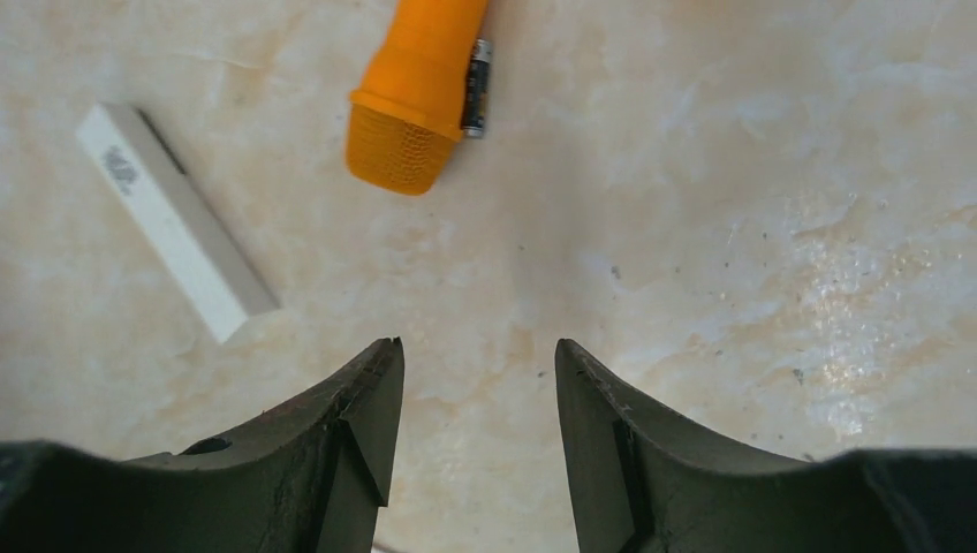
Operator: Across, is the short slim white bar bigger than 2 cm? Yes or no?
Robot: Yes
Operator: Which one is farther, camera-wise: the orange carrot toy or the short slim white bar?
Robot: The short slim white bar
